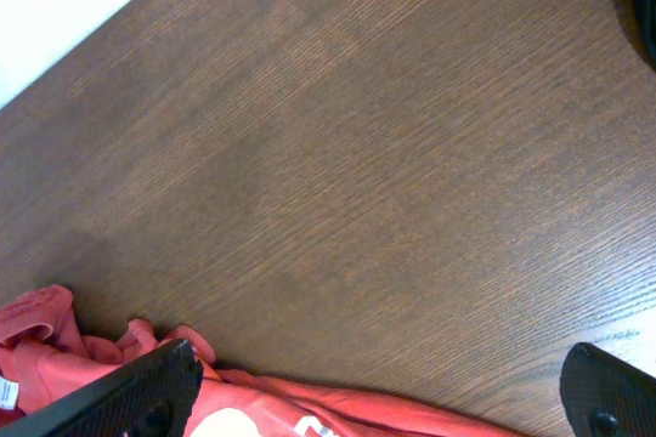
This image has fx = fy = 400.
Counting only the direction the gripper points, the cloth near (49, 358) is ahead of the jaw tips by 14.3cm.
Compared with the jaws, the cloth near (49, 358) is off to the left.
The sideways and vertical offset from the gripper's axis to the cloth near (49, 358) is 24.3cm left and 14.2cm down.
